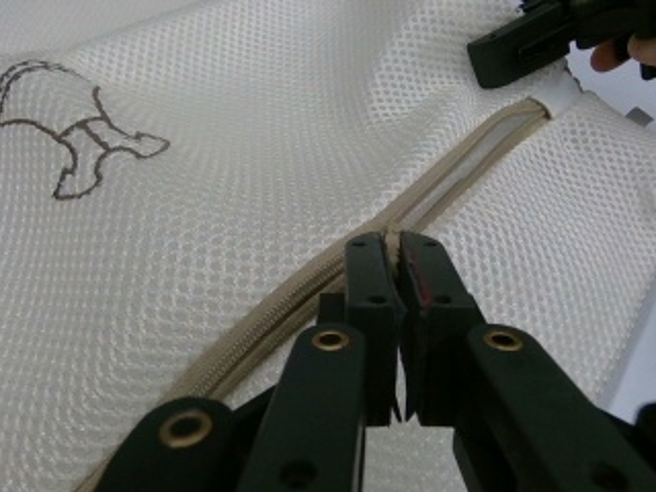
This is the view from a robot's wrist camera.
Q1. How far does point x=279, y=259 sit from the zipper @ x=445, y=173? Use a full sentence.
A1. Between the zipper @ x=445, y=173 and point x=279, y=259, the distance is 79 millimeters.

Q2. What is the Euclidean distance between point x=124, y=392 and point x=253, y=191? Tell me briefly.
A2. Straight-line distance, point x=124, y=392 to point x=253, y=191: 88 millimeters.

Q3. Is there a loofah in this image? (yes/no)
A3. No.

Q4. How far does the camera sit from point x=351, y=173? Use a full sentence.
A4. From the lens, point x=351, y=173 is about 184 millimeters away.

